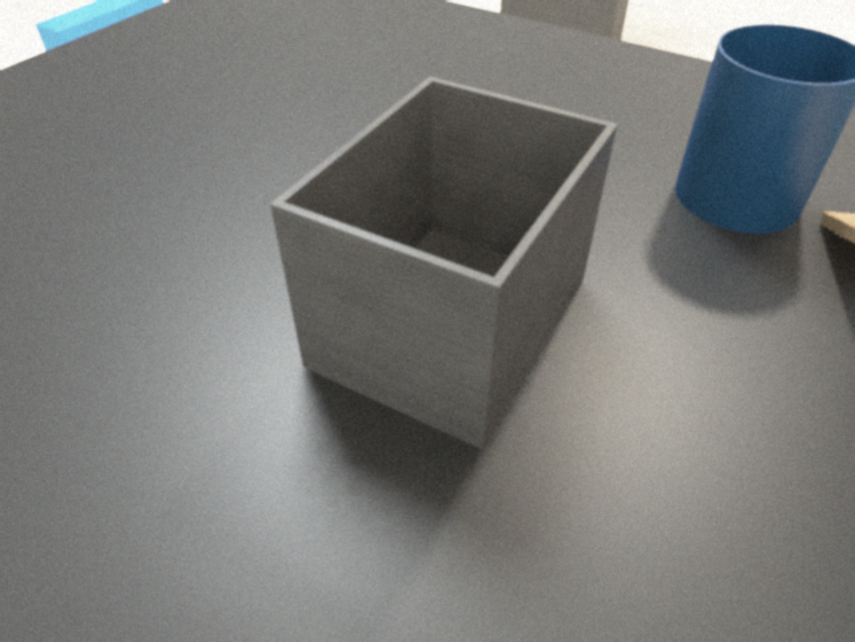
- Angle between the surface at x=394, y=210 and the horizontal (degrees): 90
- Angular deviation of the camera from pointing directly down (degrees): 45
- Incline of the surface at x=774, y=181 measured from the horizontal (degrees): 89
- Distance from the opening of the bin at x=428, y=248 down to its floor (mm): 79
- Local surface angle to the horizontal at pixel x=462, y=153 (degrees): 90
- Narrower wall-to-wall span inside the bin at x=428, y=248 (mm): 77
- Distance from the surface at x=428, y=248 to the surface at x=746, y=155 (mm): 157
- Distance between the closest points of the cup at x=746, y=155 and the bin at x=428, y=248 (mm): 86
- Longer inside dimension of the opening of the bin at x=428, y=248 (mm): 102
